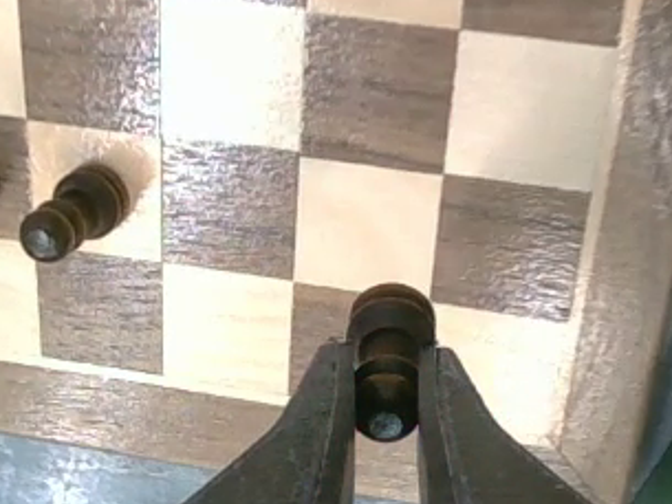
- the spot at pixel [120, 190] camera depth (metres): 0.21
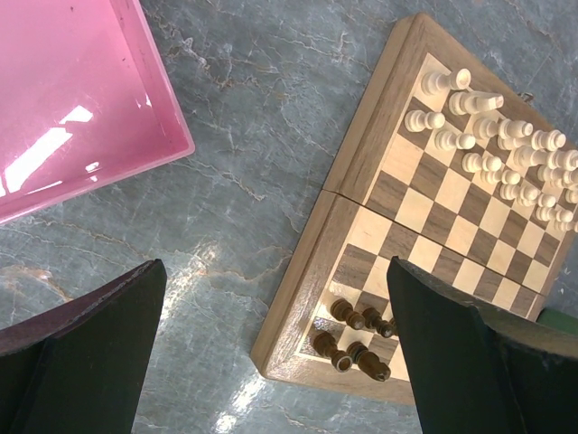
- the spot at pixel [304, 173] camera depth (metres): 0.29
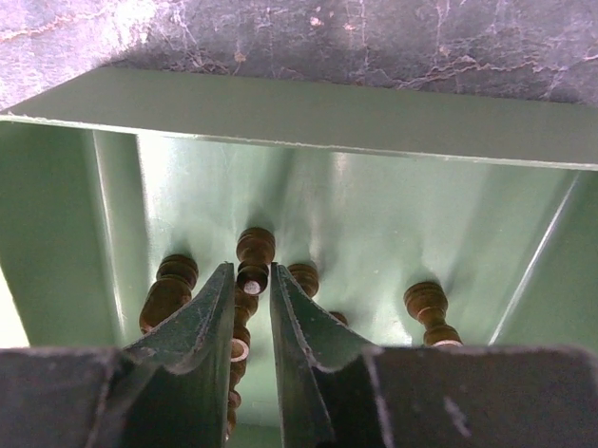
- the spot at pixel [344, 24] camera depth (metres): 0.13
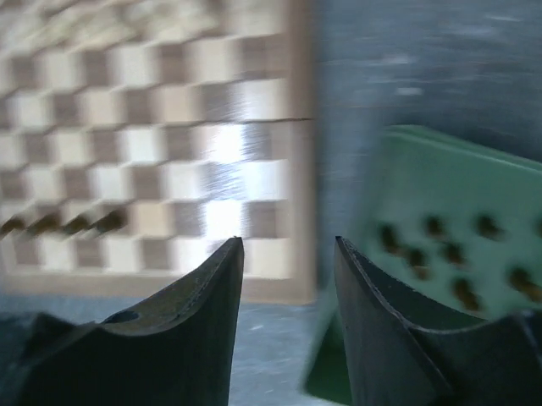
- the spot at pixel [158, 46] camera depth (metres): 0.26
